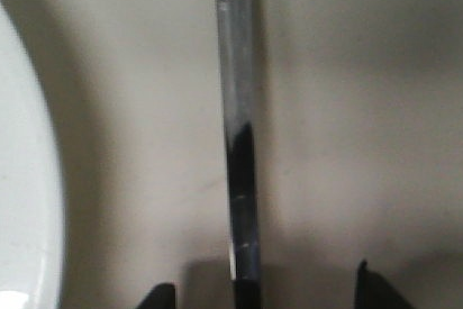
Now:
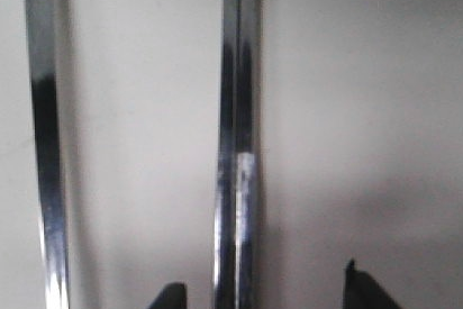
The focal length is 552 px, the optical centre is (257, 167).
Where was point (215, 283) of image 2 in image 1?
out of view
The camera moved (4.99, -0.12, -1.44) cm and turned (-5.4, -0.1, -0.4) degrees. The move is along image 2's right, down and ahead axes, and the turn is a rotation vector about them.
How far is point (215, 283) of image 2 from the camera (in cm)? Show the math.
Match in image 1: out of view, so can't triangulate
Estimated depth ≈ 14.4 cm
